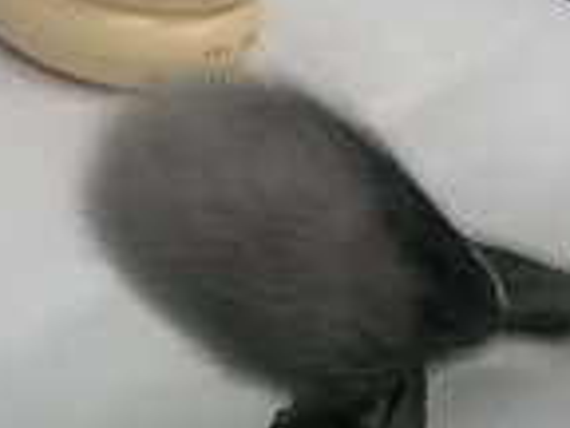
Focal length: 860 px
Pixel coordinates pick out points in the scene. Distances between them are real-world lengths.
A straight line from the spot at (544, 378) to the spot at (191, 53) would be 16.8 centimetres long.
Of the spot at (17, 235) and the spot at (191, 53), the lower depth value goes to the spot at (17, 235).
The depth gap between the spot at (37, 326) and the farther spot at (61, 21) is 7.1 centimetres.
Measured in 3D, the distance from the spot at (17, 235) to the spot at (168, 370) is 6.2 centimetres.
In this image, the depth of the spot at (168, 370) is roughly 24.5 centimetres.
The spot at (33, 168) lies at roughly 29.4 centimetres from the camera.
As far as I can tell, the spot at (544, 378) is 27.4 centimetres from the camera.
